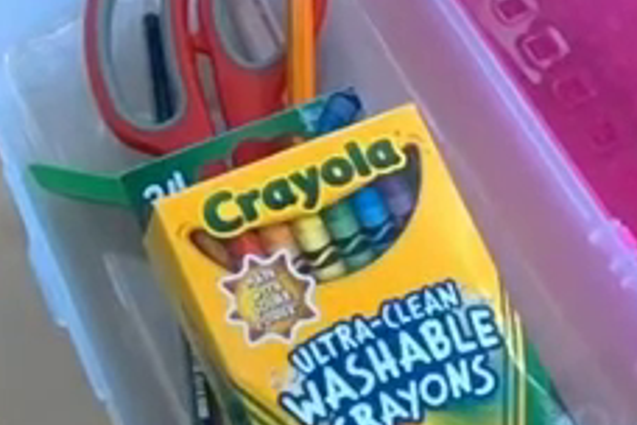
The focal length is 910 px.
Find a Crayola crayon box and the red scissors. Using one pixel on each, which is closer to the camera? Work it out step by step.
Crayola crayon box: at (325, 267), depth: about 20.8 cm
Red scissors: at (250, 76), depth: about 25.9 cm
Comparison: 20.8 < 25.9
Closer: Crayola crayon box
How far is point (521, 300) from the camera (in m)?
0.258
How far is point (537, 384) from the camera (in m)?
0.210
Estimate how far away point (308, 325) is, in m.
0.205
